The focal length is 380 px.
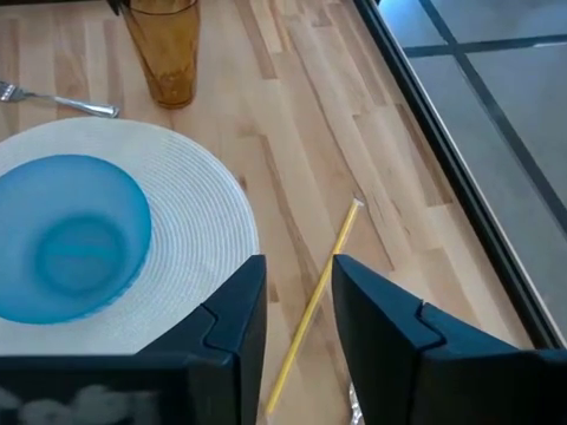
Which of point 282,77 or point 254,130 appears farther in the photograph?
point 282,77

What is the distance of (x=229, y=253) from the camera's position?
0.440 m

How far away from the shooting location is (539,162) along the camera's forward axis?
5.683 feet

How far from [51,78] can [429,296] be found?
564 mm

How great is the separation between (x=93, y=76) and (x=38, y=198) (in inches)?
8.37

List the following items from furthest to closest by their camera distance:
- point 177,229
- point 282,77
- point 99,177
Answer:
point 282,77
point 177,229
point 99,177

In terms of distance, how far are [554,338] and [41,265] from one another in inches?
22.65

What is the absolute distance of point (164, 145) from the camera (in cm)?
48.7

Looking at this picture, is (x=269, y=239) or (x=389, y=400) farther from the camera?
(x=269, y=239)

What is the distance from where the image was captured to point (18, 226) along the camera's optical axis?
1.273ft

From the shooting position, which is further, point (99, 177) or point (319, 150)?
point (319, 150)

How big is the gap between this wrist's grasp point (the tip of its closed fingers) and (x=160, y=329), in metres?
0.332

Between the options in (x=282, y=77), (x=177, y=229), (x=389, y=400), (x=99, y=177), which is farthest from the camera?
(x=282, y=77)

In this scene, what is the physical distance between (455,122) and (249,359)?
190.9 centimetres

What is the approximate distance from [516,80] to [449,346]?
229.4 centimetres

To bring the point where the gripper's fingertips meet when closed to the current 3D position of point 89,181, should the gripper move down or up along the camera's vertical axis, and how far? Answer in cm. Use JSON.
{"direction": "up", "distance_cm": 5.1}

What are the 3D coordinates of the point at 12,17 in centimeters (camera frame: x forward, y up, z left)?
(54.1, 28.6, 39.6)

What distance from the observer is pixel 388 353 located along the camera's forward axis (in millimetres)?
76

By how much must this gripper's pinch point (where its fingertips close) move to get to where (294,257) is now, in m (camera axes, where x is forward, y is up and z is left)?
(0.343, -0.035, -0.006)

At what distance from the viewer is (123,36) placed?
55.8cm

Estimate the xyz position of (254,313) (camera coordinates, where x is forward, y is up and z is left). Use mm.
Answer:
(73, -19, 6)

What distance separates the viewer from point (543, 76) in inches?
77.89

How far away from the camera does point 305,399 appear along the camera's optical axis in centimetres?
39.0

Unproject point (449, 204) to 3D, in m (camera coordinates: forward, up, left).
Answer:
(0.517, 0.010, -0.220)

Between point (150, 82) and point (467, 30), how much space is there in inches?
82.36

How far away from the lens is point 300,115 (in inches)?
21.44

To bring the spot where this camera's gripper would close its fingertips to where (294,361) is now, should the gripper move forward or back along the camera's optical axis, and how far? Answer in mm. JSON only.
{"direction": "forward", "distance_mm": 294}
